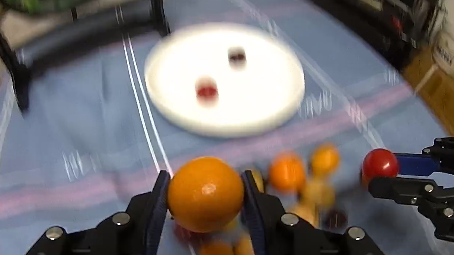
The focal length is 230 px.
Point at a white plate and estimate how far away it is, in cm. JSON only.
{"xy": [261, 94], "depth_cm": 35.7}
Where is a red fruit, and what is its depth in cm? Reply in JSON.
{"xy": [381, 162], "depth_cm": 12.7}
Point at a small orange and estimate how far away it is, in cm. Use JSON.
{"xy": [205, 194], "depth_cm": 9.5}
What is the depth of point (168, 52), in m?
0.401
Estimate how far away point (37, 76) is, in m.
0.420
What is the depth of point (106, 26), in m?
0.423
